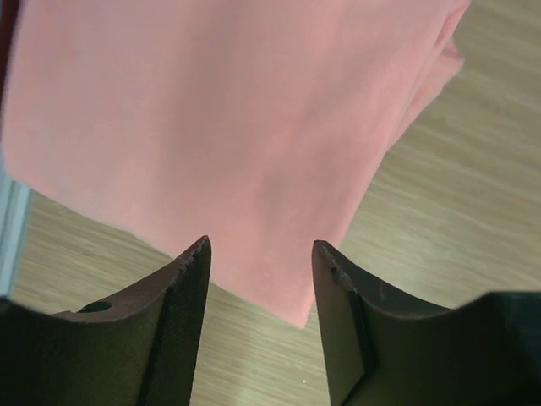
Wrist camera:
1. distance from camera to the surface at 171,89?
0.231 m
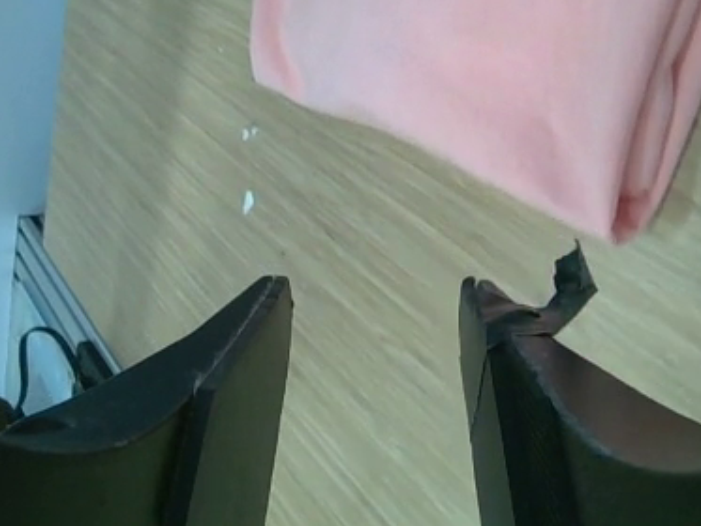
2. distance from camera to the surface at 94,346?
0.676 m
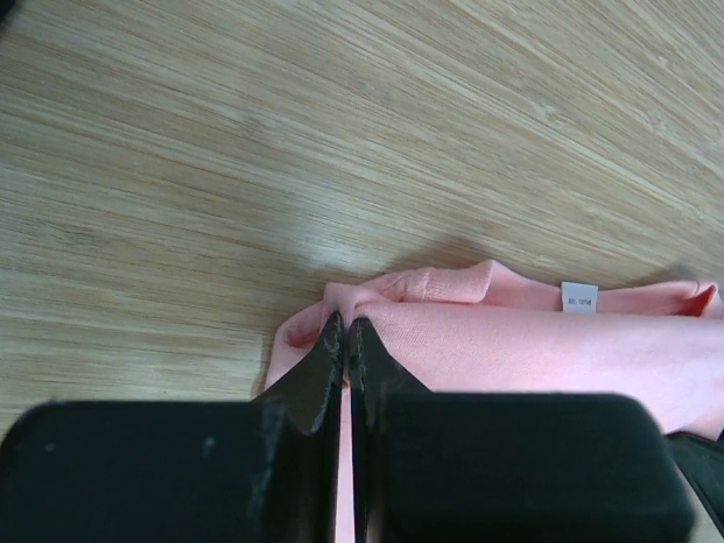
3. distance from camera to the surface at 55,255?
0.114 m
